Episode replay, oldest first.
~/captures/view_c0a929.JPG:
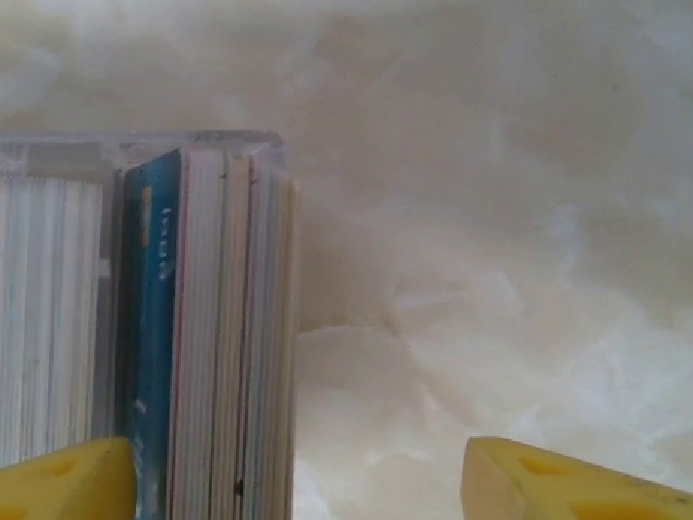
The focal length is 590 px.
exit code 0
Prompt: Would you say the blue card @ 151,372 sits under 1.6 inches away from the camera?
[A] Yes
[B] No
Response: [B] No

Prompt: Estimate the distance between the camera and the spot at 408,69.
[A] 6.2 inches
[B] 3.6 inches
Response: [A] 6.2 inches

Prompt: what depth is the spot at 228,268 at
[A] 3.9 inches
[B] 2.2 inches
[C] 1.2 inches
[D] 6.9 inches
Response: [A] 3.9 inches

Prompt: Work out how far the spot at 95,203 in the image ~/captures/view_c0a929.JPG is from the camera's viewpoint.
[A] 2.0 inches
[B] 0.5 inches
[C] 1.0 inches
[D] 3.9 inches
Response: [D] 3.9 inches

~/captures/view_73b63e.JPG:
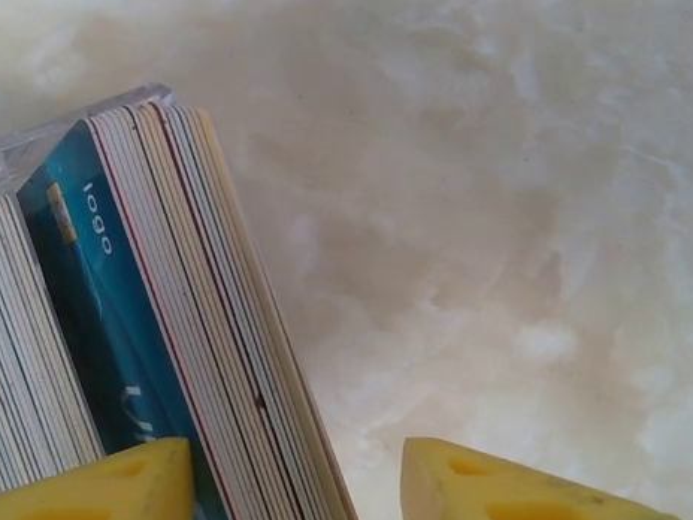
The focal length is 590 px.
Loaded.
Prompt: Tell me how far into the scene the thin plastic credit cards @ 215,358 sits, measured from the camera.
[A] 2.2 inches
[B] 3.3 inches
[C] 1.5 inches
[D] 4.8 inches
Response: [B] 3.3 inches

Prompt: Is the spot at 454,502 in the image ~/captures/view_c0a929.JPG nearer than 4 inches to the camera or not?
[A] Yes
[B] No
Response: [B] No

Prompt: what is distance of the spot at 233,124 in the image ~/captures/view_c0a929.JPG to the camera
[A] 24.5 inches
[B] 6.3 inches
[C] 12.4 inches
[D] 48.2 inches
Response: [B] 6.3 inches

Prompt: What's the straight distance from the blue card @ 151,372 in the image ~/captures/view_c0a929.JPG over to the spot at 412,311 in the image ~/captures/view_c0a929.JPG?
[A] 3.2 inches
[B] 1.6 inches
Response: [A] 3.2 inches

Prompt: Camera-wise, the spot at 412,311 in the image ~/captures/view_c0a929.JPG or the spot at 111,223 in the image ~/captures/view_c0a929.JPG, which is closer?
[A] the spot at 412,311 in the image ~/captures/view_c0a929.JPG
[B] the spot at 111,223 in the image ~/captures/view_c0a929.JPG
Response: [B] the spot at 111,223 in the image ~/captures/view_c0a929.JPG

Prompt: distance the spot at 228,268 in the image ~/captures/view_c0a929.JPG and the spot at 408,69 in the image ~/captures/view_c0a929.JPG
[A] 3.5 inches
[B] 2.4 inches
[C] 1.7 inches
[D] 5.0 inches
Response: [A] 3.5 inches

